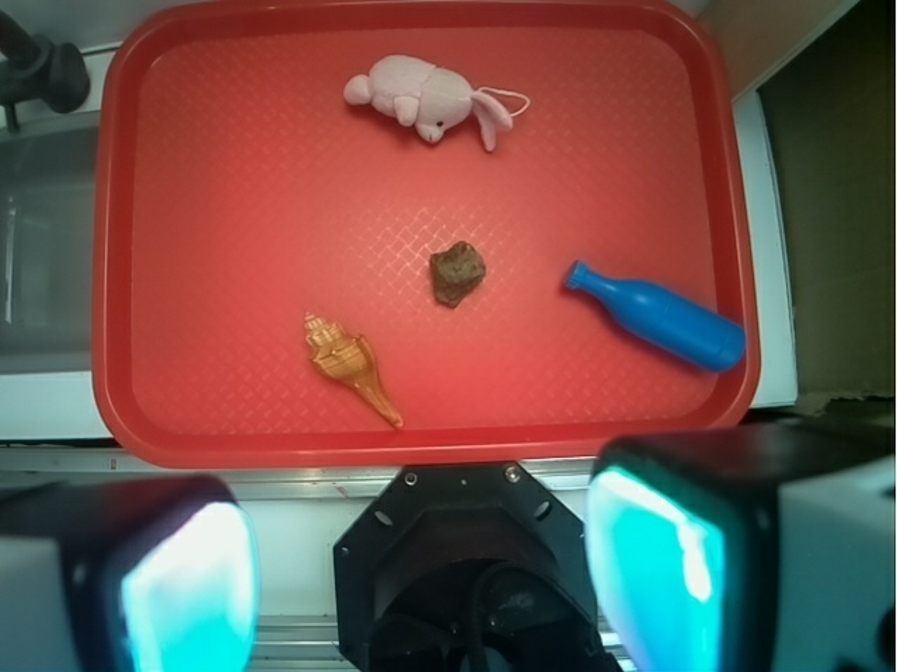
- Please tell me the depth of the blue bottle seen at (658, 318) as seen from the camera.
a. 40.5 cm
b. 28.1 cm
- b
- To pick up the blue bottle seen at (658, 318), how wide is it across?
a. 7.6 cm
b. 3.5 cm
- b
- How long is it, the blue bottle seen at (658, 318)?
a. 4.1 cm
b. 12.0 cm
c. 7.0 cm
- b
